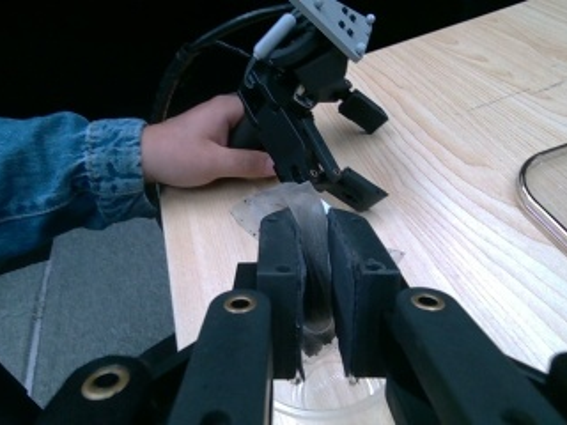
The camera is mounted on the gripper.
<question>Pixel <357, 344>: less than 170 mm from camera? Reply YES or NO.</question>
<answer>YES</answer>
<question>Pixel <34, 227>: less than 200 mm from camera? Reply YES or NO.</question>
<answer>NO</answer>
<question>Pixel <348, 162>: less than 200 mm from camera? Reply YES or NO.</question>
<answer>NO</answer>
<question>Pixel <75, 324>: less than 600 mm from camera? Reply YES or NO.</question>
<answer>NO</answer>
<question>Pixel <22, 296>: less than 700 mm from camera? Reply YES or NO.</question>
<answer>NO</answer>
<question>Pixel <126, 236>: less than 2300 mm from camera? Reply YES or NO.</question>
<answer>YES</answer>
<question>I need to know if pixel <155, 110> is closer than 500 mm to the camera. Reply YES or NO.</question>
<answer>YES</answer>
